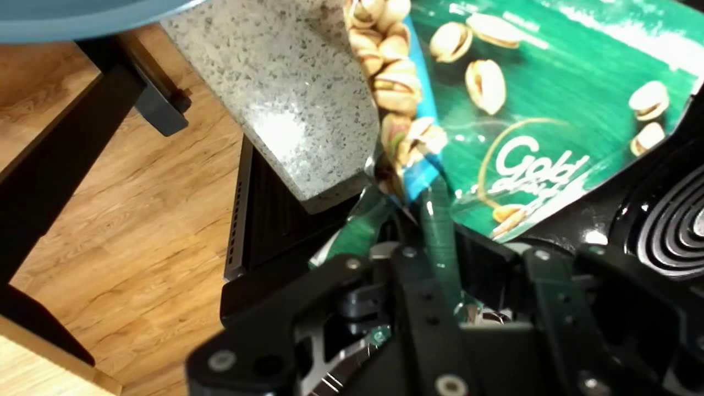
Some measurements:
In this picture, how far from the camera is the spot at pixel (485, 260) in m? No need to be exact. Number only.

0.13

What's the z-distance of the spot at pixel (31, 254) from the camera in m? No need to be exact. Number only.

1.37

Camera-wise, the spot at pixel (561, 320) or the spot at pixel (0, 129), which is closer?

spot at pixel (561, 320)

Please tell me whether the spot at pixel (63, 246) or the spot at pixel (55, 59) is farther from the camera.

spot at pixel (63, 246)

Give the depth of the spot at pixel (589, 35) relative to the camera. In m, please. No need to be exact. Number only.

0.14

